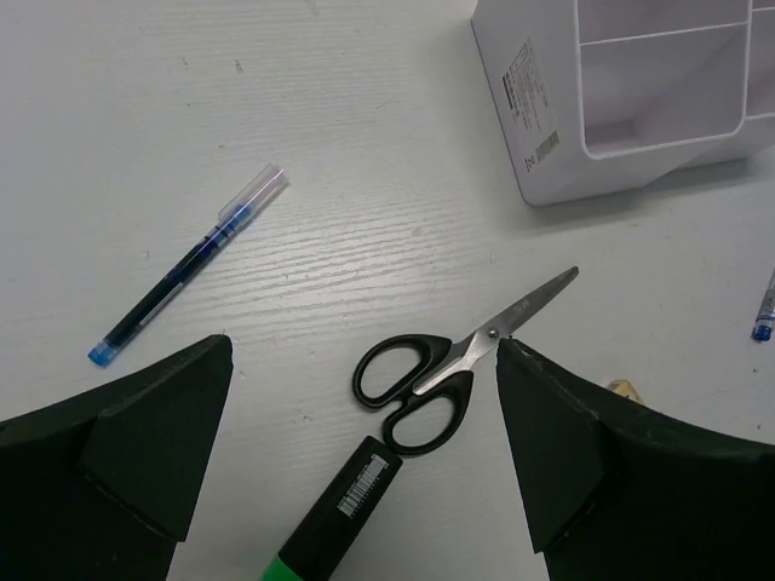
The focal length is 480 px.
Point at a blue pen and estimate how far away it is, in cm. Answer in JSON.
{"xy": [270, 182], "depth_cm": 27.4}
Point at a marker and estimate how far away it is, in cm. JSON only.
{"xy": [319, 544], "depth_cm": 23.0}
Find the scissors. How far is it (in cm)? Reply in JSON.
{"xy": [442, 374], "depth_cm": 26.4}
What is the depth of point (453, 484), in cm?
26.0
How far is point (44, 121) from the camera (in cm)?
26.1
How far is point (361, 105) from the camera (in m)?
0.292
